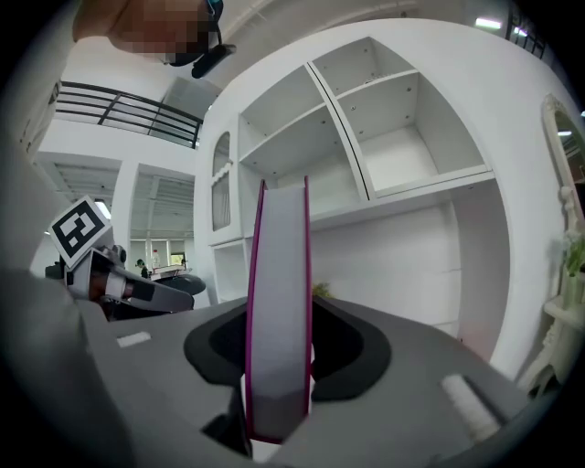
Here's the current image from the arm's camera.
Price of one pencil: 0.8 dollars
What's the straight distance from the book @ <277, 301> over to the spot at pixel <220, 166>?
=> 728 millimeters
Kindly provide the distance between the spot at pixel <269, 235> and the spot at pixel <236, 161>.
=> 555 millimeters
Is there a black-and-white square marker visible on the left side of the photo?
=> Yes, there is
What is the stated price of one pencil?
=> 0.8 dollars
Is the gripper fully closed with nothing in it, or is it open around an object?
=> Open around an object
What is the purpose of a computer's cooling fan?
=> It moves air through the computer to carry heat away from its components.
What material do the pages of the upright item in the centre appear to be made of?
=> Paper
